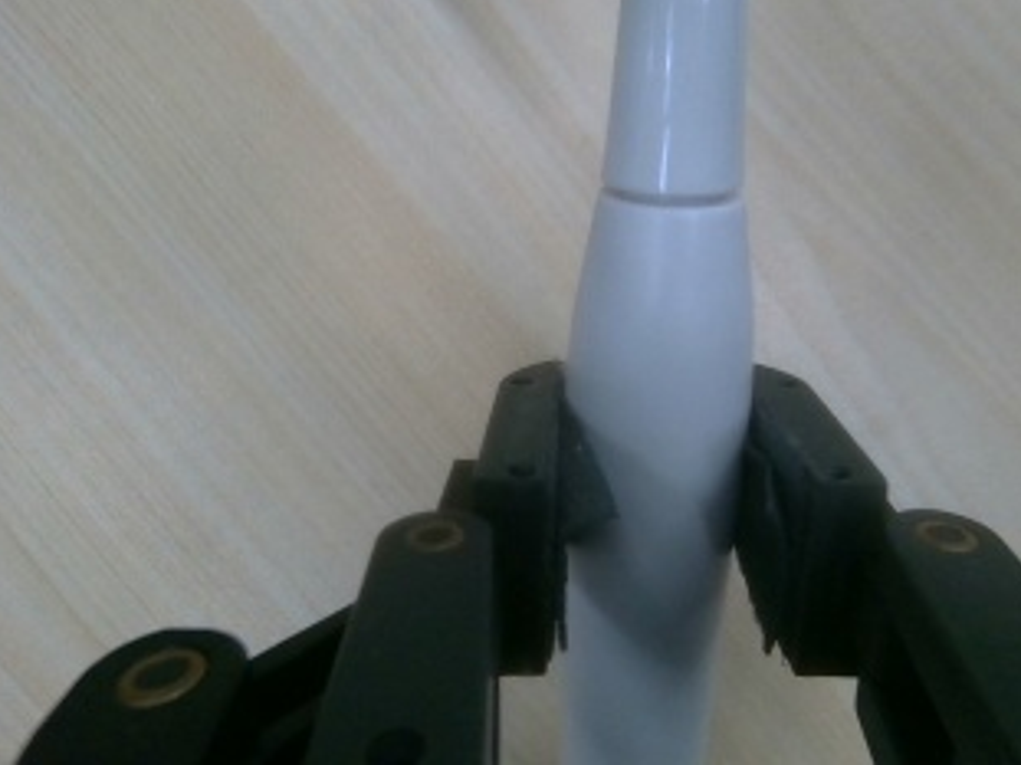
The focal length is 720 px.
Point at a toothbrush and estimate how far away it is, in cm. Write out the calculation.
Pixel: (661, 320)
Endpoints: (566, 371), (750, 371)
Size in pixels = 750 − 566 = 184 px
True size ≈ 2.2 cm
Depth = focal length × true size ÷ size in pixels = 720 × 2.2 ÷ 184 = 8.6 cm
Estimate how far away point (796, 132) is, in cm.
16.3
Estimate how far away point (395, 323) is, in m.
0.162
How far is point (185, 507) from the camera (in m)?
0.162
